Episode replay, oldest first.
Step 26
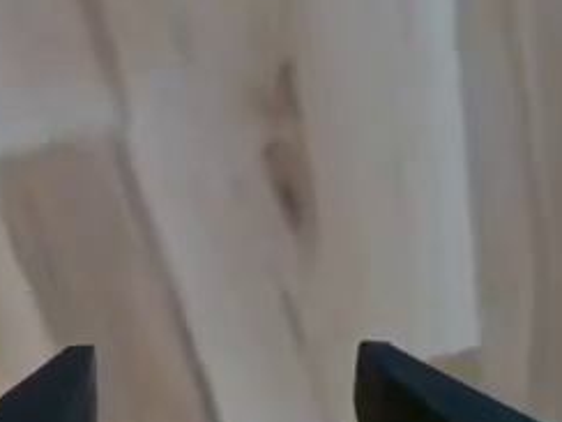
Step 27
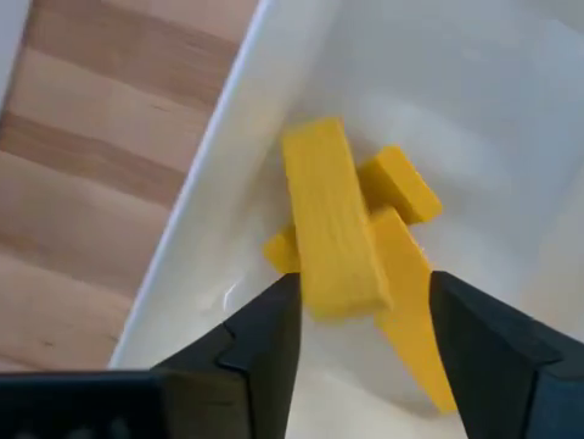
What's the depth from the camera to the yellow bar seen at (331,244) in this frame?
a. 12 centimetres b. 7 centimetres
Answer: a
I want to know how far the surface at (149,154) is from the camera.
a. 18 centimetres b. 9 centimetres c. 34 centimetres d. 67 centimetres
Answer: a
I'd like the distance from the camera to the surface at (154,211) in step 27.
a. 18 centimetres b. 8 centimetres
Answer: a
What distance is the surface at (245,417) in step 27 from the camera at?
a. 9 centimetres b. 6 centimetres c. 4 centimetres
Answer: b
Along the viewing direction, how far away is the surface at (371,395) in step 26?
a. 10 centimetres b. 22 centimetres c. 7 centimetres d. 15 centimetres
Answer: a
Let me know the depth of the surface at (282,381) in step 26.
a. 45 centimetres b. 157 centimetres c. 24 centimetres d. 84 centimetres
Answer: c
